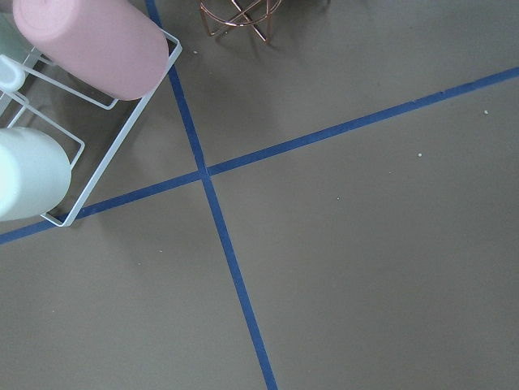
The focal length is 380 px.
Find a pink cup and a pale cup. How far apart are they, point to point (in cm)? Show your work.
Pink cup: pixel (89, 44), depth ≈ 25.7 cm
Pale cup: pixel (27, 175), depth ≈ 27.1 cm
Gap in the image plane ≈ 10.2 cm
Depth gap = 27.1 - 25.7 = 1.4 cm
Straight-line distance = sqrt(gap in the image plane^2 + depth gap^2) = sqrt(10.2^2 + 1.4^2) = 10.3 cm
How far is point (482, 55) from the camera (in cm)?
39.9
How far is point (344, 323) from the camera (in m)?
0.385
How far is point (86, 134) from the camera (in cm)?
39.9
